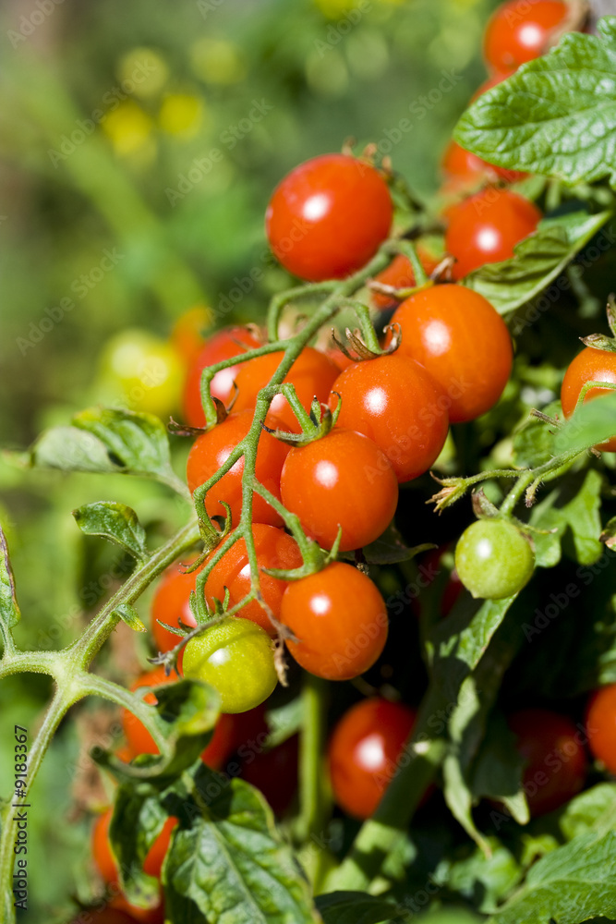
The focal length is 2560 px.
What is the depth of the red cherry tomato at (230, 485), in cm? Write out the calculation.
Edges: (234, 414), (234, 527)
Physical size ≈ 2.5 cm
Size in pixels = 527 - 414 = 113 px
Depth = focal length · physical size / size in pixels = 2560 · 2.5 / 113 = 56.6 cm
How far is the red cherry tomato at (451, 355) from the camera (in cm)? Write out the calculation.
Edges: (414, 294), (495, 403)
Physical size ≈ 3.1 cm
Size in pixels = √((495 - 414)² + (403 - 294)²) = 136 px
Depth = focal length · physical size / size in pixels = 2560 · 3.1 / 136 = 58.4 cm
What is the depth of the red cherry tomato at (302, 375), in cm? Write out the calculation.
Edges: (235, 377), (337, 377)
Physical size ≈ 2.4 cm
Size in pixels = 337 - 235 = 102 px
Depth = focal length · physical size / size in pixels = 2560 · 2.4 / 102 = 60.2 cm
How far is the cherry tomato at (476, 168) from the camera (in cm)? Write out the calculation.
Edges: (448, 144), (525, 178)
Physical size ≈ 2.3 cm
Size in pixels = √((525 - 448)² + (178 - 144)²) = 84 px
Depth = focal length · physical size / size in pixels = 2560 · 2.3 / 84 = 70.1 cm
